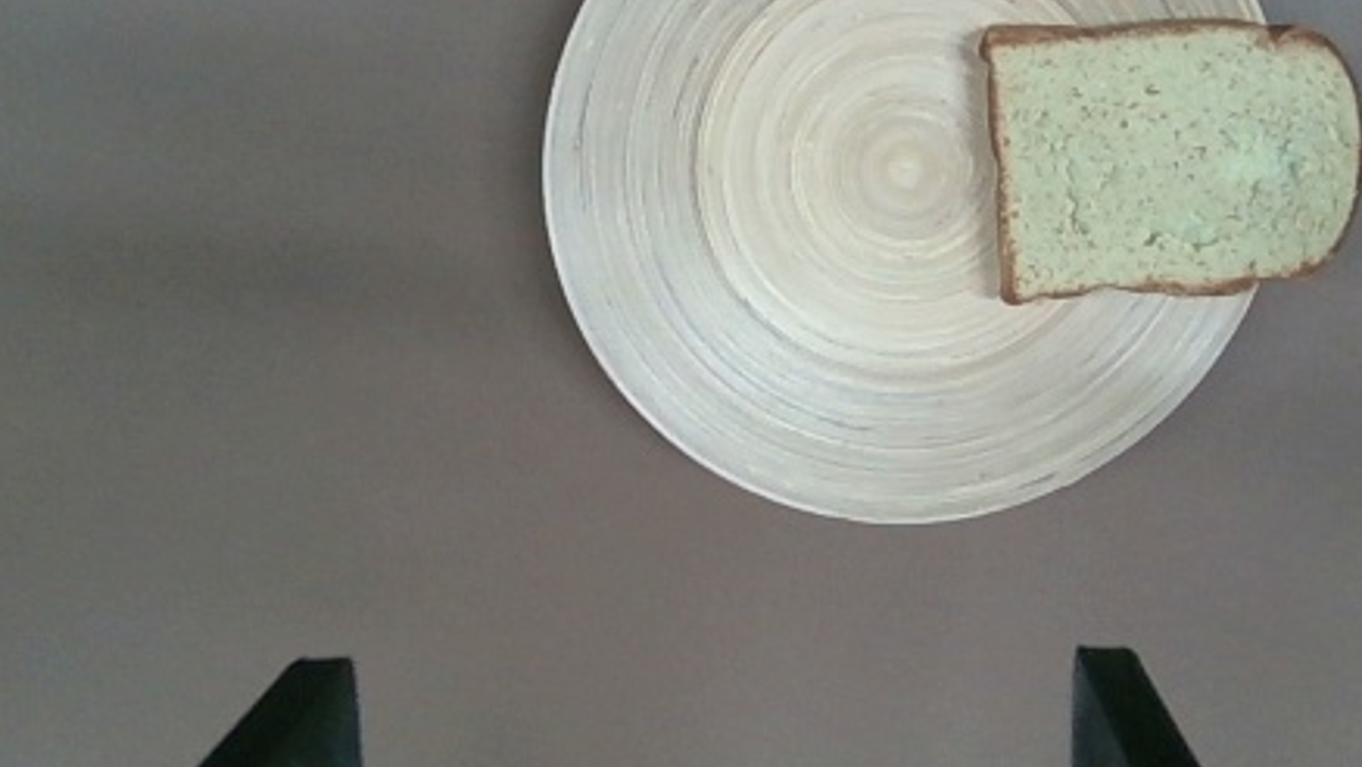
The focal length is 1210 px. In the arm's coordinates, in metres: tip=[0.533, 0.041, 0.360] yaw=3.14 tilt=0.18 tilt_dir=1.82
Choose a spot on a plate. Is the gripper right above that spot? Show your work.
Plate: pixel (771, 176)
Where the gripper would land: (733, 152)
Error right in the picture ~ 0.016 m
Error up in the picture ~ -0.011 m
Picture right, in the arm's axes = (cos(yaw), sin(yaw)) = (cos(3.14), sin(3.14)) = (-1.000, 0.002)
Picture up, in the arm's axes = (-sin(yaw), cos(yaw)) = (-0.002, -1.000)
Move = error right * picture right + error up * picture up = 0.016 * (-1.000, 0.002) + (-0.011) * (-0.002, -1.000) = (-0.016, 0.011) m
New position = tip + move = (0.533, 0.041) + (-0.016, 0.011) = (0.517, 0.052) m
Length of the move = sqrt((-0.016)**2 + 0.011**2) = 0.019 m
Lined up (within 0.02 m)? 0.019 < 0.02, so yes
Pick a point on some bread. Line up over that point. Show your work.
Bread: pixel (1179, 157)
Where the gripper would land: (733, 152)
Error right in the picture ~ 0.177 m
Error up in the picture ~ 0.000 m
Picture right, in the arm's axes = (cos(yaw), sin(yaw)) = (cos(3.14), sin(3.14)) = (-1.000, 0.002)
Picture up, in the arm's axes = (-sin(yaw), cos(yaw)) = (-0.002, -1.000)
Move = error right * picture right + error up * picture up = 0.177 * (-1.000, 0.002) + 0.000 * (-0.002, -1.000) = (-0.177, 0.000) m
New position = tip + move = (0.533, 0.041) + (-0.177, 0.000) = (0.356, 0.041) m
Length of the move = sqrt((-0.177)**2 + 0.000**2) = 0.177 m
Lined up already (within 0.02 m)? 0.177 >= 0.02, so no
